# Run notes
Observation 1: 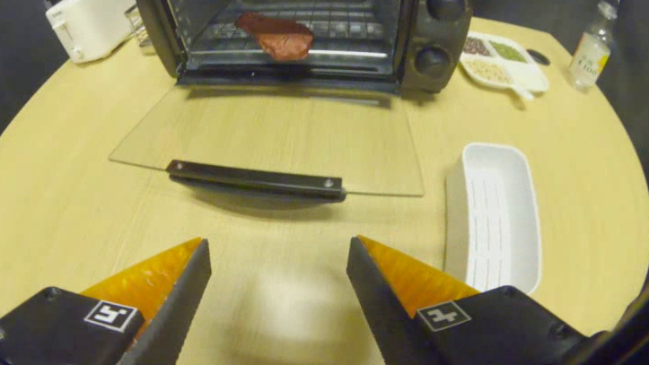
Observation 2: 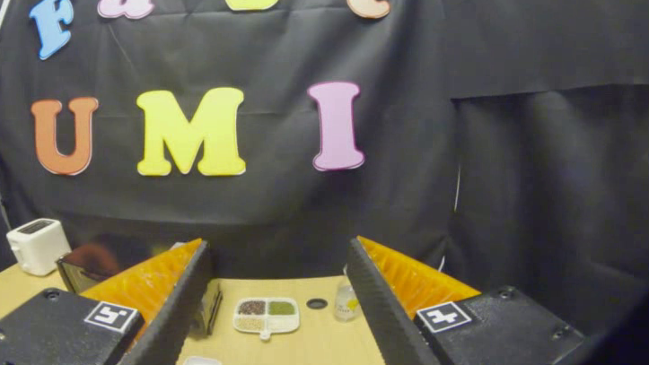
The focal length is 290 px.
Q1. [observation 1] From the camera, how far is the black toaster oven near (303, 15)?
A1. Roughly 362 mm.

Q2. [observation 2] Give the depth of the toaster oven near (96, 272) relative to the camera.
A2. Close to 437 mm.

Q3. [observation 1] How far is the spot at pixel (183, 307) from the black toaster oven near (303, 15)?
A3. Roughly 435 mm in a straight line.

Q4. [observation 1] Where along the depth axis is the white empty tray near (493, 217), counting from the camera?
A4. I'd estimate 232 mm.

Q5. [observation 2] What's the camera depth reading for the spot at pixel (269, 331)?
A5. 586 mm.

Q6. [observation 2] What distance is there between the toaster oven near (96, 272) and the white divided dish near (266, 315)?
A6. Just about 416 mm.

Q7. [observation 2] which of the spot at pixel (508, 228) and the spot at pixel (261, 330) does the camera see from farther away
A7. The spot at pixel (508, 228) is farther.

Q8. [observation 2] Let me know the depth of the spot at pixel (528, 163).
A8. Depth: 650 mm.

